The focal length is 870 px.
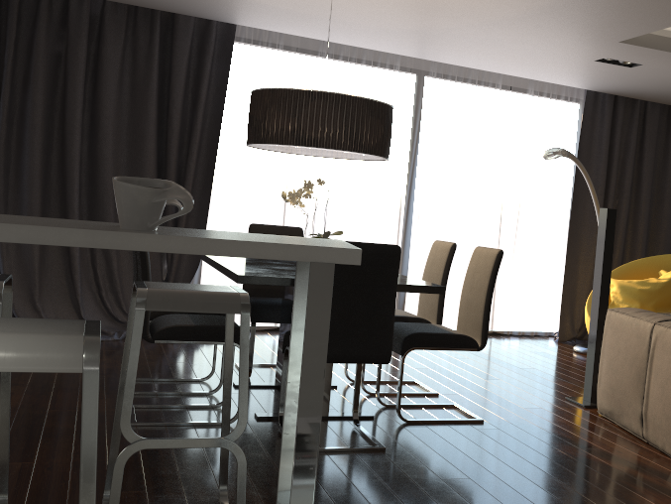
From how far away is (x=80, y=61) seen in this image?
6.91 metres

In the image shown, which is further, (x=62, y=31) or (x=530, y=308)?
(x=530, y=308)

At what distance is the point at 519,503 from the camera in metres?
3.42

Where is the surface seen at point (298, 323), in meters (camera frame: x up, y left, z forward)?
(-0.23, 0.11, 2.85)

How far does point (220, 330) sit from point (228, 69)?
3489 millimetres

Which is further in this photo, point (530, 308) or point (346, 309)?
point (530, 308)

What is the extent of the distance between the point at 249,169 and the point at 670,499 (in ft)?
16.3

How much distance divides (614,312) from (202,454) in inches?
98.9

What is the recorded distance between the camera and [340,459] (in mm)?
3933

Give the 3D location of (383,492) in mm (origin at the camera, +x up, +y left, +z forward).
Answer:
(-952, -190, 3495)

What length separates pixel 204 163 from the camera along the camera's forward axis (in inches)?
292

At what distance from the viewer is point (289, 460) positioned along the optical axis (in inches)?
113

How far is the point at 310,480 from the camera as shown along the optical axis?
2.25m

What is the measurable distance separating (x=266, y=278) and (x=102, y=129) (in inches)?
132

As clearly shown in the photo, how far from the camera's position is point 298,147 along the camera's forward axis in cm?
465

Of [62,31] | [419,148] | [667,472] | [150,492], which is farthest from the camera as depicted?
[419,148]

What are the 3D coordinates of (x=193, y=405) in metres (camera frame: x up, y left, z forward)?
(-0.80, 0.73, 4.79)

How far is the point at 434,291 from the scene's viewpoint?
4420 mm

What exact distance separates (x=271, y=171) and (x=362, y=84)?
1150mm

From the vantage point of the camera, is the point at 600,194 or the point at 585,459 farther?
the point at 600,194

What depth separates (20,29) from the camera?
6890 mm

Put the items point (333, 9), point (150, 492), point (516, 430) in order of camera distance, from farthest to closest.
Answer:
1. point (333, 9)
2. point (516, 430)
3. point (150, 492)

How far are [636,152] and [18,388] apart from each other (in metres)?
6.29
